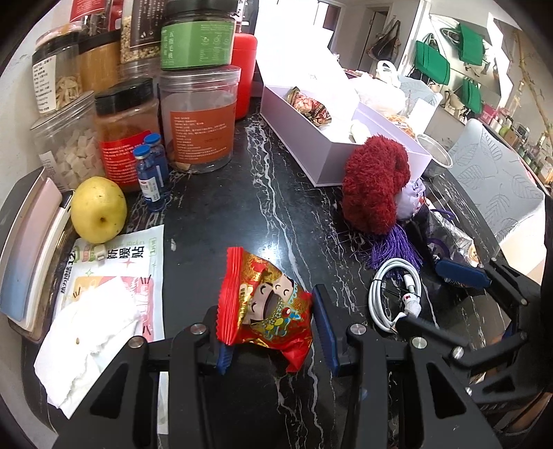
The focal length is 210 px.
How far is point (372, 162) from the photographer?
6.58 inches

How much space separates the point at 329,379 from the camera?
110 millimetres

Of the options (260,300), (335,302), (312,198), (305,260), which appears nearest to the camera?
(260,300)

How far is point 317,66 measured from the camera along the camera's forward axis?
374 millimetres

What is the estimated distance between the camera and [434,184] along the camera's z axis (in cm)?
33.0

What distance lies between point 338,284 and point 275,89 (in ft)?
1.114

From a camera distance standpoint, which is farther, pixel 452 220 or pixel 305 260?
pixel 452 220

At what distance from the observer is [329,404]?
3.83 inches

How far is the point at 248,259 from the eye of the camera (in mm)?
101

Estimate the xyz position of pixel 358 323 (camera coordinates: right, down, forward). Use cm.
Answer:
(3.5, 4.2, 7.8)

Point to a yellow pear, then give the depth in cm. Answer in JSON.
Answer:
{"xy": [99, 209], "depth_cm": 11.6}

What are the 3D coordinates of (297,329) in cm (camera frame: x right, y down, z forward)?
(1.1, 5.1, 9.4)

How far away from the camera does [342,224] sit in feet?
0.667

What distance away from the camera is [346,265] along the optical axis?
0.173m

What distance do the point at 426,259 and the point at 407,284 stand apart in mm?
64

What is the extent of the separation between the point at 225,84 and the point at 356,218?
0.173m

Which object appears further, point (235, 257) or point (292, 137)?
point (292, 137)

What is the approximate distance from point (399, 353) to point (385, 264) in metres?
0.120
